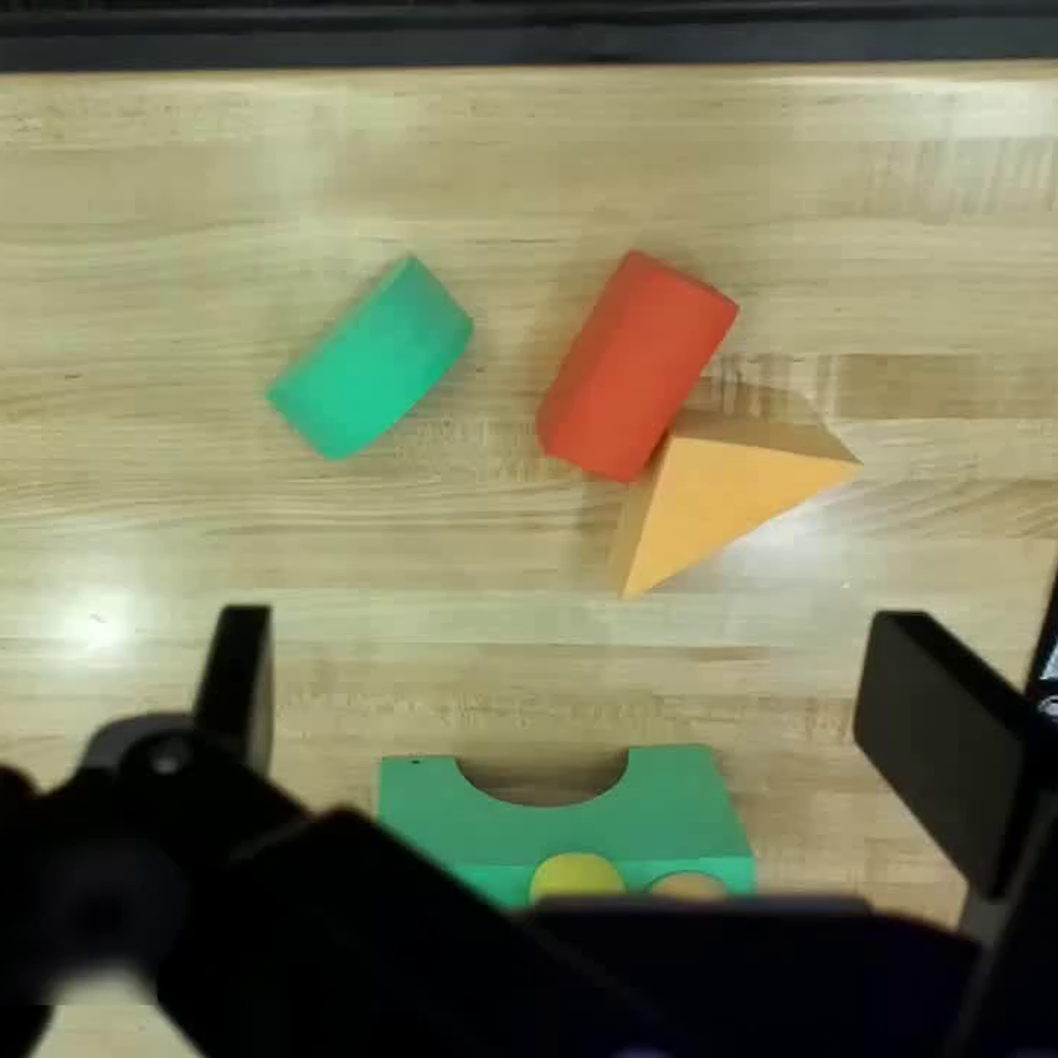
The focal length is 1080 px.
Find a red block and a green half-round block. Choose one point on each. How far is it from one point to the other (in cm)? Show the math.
Red block: pixel (660, 318), depth ≈ 37.4 cm
Green half-round block: pixel (387, 354), depth ≈ 38.1 cm
Offset in the image plane ≈ 9.5 cm
Depth offset = 38.1 − 37.4 = 0.7 cm
Straight-line distance = √(offset in the image plane² + depth offset²) = √(9.5² + 0.7²) = 9.5 cm
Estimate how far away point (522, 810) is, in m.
0.467
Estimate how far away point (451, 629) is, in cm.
48.1
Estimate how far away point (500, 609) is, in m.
0.474
